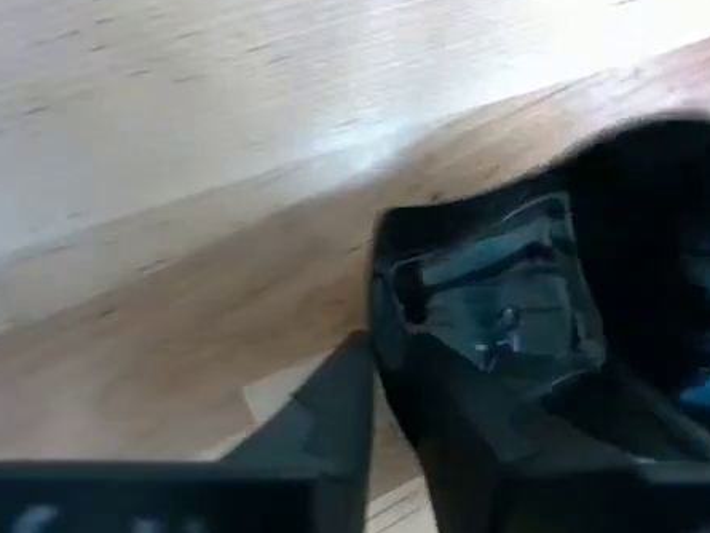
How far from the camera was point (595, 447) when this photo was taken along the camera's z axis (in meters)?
0.06

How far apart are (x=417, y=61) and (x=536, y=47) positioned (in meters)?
0.03

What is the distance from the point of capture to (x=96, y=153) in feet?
0.32

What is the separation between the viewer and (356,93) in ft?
0.38

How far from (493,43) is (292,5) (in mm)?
50

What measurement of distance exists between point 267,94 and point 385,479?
0.10 metres

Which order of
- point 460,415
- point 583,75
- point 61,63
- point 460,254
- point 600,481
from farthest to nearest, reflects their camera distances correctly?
point 583,75 → point 460,254 → point 61,63 → point 460,415 → point 600,481

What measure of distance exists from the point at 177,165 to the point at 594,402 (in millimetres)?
105

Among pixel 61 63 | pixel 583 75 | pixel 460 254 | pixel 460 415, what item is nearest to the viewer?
pixel 460 415

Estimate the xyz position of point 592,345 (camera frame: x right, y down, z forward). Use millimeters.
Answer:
(57, 19, 124)

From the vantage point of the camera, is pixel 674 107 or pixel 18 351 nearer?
pixel 18 351

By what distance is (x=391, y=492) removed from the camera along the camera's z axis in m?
0.14

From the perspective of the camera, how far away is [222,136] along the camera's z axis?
0.348 feet

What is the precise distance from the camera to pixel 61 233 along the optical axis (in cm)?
9.8

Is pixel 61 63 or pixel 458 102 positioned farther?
pixel 458 102

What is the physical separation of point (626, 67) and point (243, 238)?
11.4 centimetres

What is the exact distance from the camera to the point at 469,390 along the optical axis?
0.08 metres

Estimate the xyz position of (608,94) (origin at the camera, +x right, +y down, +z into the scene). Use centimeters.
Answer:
(6.9, -4.7, 14.1)

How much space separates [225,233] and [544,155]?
0.279 feet

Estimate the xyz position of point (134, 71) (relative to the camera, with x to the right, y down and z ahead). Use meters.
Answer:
(-0.042, -0.037, 0.098)

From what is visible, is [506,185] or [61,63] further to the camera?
[506,185]

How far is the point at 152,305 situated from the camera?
0.11m

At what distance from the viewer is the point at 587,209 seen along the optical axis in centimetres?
12.4
